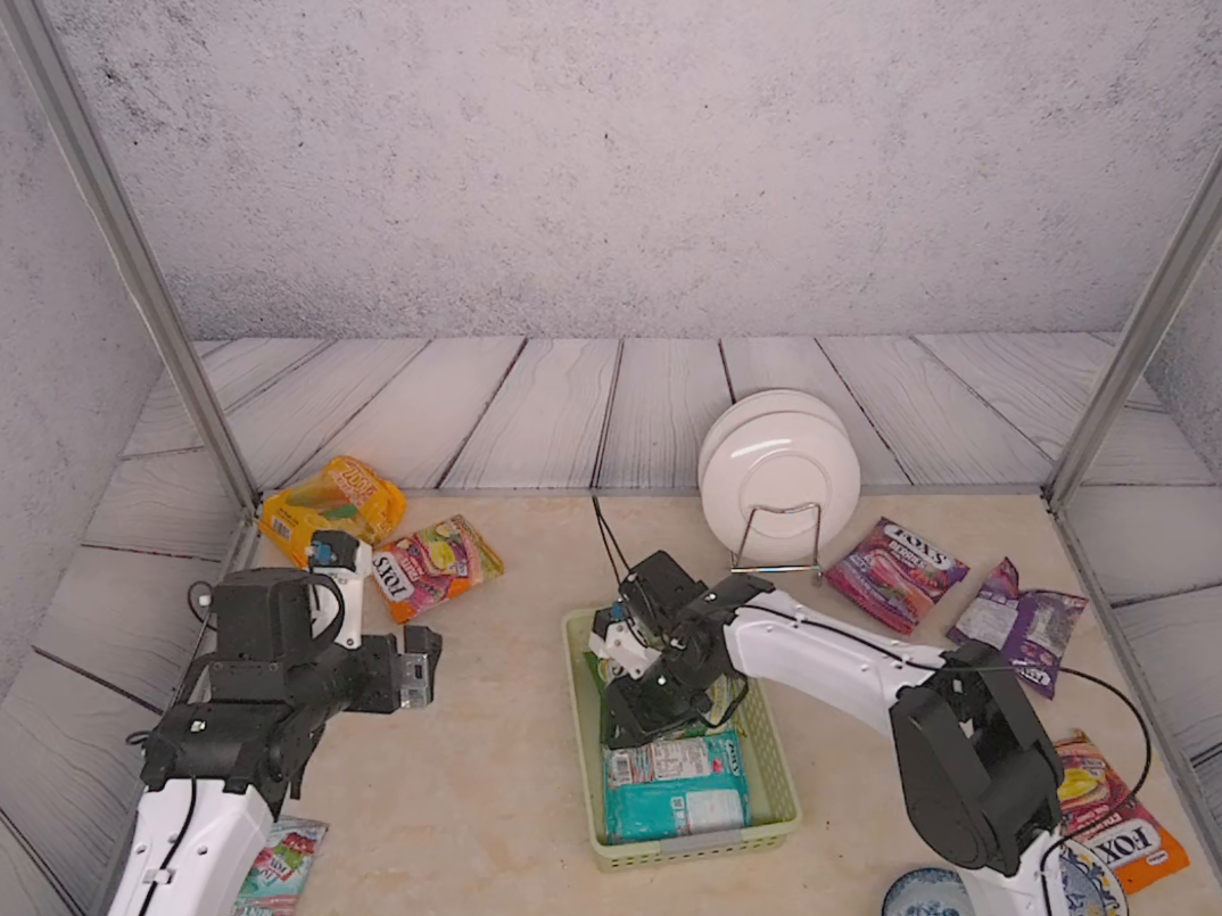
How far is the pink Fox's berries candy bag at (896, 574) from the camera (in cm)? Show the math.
Edge pixels: (858, 542), (935, 605)
Actual size: about 12.6 cm
Size in pixels = sqrt((935 - 858)^2 + (605 - 542)^2) = 99 px
Focal length: about 860 px
Depth = focal length * actual size / size in pixels = 860 * 12.6 / 99 = 109.5 cm
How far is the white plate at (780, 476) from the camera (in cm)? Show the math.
Edge pixels: (699, 476), (860, 476)
Actual size: about 19.9 cm
Size in pixels = 860 - 699 = 161 px
Depth = focal length * actual size / size in pixels = 860 * 19.9 / 161 = 106.3 cm
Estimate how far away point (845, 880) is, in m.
0.879
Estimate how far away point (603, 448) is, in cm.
121.1
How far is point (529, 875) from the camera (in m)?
0.886
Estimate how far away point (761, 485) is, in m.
1.045
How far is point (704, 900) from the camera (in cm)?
86.5
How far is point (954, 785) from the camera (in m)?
0.539
